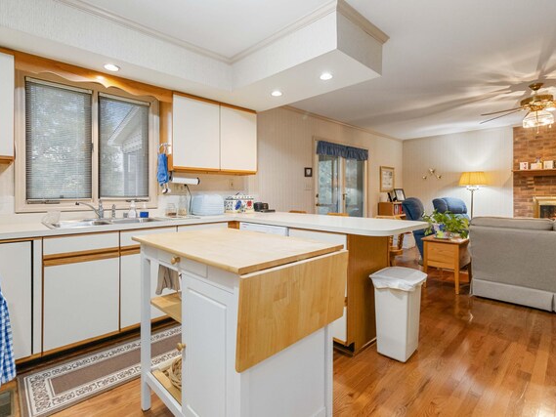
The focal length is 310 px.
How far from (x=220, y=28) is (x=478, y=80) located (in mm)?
3261

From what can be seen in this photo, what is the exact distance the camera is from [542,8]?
247 centimetres

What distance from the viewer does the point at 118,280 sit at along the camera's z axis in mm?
2430

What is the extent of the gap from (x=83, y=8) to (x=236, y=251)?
87.8 inches

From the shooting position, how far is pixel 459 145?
701cm

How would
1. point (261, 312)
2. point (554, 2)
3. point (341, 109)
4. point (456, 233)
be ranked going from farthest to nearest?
point (341, 109) > point (456, 233) > point (554, 2) > point (261, 312)

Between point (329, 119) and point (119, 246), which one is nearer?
point (119, 246)

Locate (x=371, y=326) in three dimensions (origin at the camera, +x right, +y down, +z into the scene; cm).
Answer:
(76, 96, 254)

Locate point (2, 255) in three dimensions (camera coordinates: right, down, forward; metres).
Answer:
(-1.77, 0.30, 1.91)

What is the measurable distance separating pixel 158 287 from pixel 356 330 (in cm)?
147

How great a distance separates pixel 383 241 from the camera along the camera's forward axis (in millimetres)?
2617

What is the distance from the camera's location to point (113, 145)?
303 centimetres

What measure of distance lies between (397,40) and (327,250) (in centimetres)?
247

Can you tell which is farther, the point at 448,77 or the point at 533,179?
the point at 533,179

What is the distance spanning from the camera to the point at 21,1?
196 centimetres

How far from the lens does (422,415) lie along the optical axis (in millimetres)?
1709

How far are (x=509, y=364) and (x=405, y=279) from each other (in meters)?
0.93

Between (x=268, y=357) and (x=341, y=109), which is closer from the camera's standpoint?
(x=268, y=357)

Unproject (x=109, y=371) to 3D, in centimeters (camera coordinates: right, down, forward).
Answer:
(-113, 110, 204)

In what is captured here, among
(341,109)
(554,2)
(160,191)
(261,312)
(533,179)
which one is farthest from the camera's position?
(533,179)

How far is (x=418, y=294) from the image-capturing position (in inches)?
90.9

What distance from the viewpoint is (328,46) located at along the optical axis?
234 centimetres

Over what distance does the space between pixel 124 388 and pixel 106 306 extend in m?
0.72
